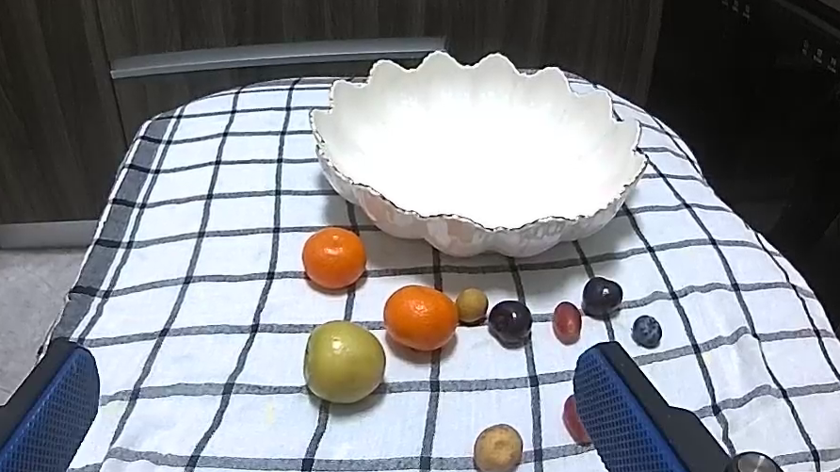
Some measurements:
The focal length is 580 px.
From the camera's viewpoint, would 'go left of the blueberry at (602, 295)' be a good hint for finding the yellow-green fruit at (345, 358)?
yes
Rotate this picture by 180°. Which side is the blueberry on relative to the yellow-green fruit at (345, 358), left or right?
left
